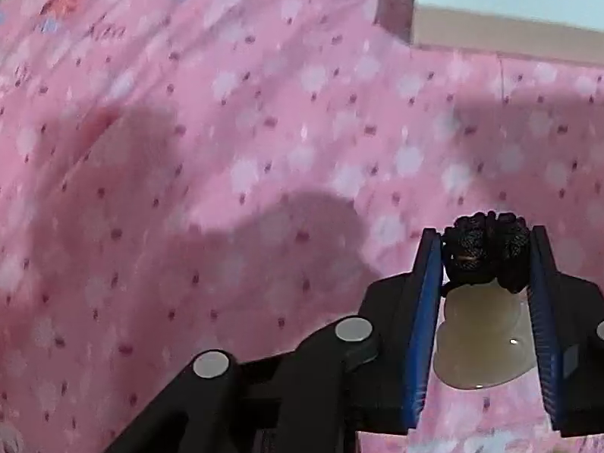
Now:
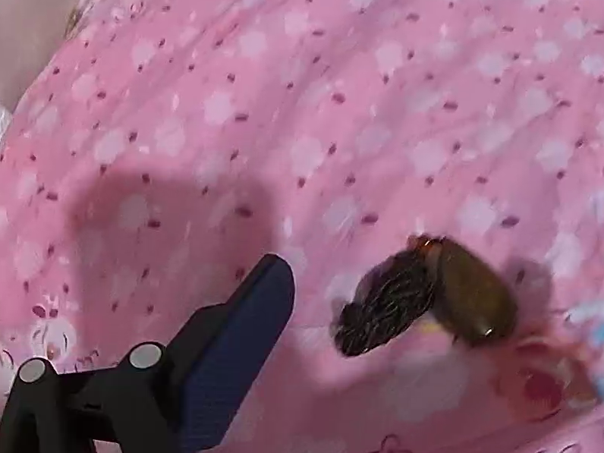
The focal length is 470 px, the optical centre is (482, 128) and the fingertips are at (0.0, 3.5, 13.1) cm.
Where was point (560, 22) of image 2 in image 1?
[429, 118]
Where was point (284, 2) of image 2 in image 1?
[149, 93]
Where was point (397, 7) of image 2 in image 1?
[256, 106]
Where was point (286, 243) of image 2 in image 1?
[167, 371]
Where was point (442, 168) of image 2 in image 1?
[294, 309]
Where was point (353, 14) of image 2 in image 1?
[215, 106]
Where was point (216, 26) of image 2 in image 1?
[89, 118]
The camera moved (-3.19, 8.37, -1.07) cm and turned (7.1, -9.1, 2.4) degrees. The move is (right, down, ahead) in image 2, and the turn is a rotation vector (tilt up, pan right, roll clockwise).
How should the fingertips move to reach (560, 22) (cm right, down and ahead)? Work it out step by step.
Match in image 1: (429, 118)
Lens distortion: small
Corrected for the turn = (429, 118) rotated by (-7.1, 9.1, -2.4) degrees = (505, 177)
Parallax in y = 177 - 22 = 155 px
Pixels from centre = 177 - 128 = 49 px
Depth = (focal length · move down - pixels from centre · move ahead) / parallax = (470 · 8.37 - 49 · (-1.07)) / 155 = (3933.9 - (-52.43)) / 155 = 3986.33 / 155 = 25.7 cm
Right of the camera ≈ 4.4 cm
Down from the camera ≈ -6.0 cm
Offset = (right, down, depth) - fingertips = (4.4, -6.0, 25.7) - (0.0, 3.5, 13.1) = (4.4, -9.5, 12.6) cm
If I closed now, would that point be between the fingertips? no
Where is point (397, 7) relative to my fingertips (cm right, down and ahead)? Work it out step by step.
Match in image 1: (256, 106)
Lens distortion: large, but it has little effect on this depth
Corrected for the turn = (256, 106) rotated by (-7.1, 9.1, -2.4) degrees = (342, 171)
Parallax in y = 171 - 7 = 164 px
Pixels from centre = 171 - 128 = 43 px
Depth = (focal length · move down - pixels from centre · move ahead) / parallax = (470 · 8.37 - 43 · (-1.07)) / 164 = (3933.9 - (-46.01)) / 164 = 3979.91 / 164 = 24.3 cm
Right of the camera ≈ -4.6 cm
Down from the camera ≈ -6.5 cm
Offset = (right, down, depth) - fingertips = (-4.6, -6.5, 24.3) - (0.0, 3.5, 13.1) = (-4.6, -10.0, 11.2) cm
If I closed now, would that point be between the fingertips? no
